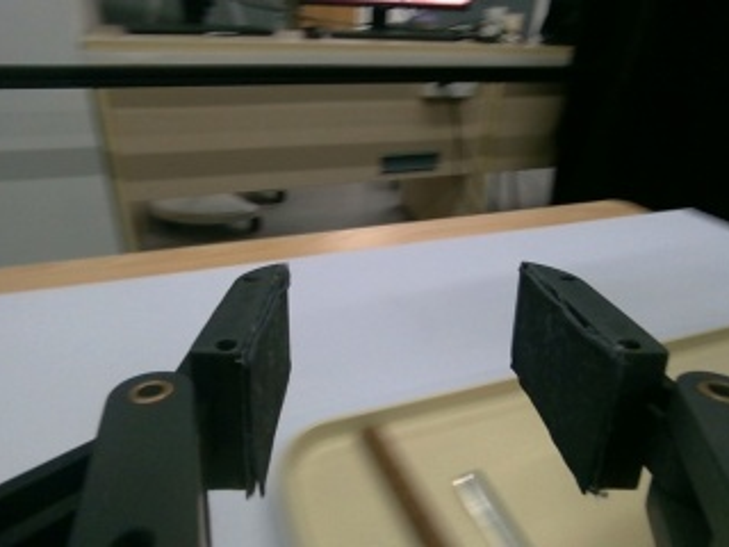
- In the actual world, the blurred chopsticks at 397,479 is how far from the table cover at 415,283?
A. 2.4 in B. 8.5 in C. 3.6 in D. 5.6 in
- B. 8.5 in
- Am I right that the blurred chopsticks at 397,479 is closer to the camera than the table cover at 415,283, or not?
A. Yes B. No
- A. Yes
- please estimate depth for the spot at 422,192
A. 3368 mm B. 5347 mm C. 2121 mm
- C. 2121 mm
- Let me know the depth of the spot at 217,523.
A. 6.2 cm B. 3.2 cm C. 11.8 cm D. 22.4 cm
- D. 22.4 cm
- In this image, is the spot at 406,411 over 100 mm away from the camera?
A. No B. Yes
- B. Yes
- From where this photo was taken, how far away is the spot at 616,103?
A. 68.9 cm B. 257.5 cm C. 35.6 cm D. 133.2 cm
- D. 133.2 cm
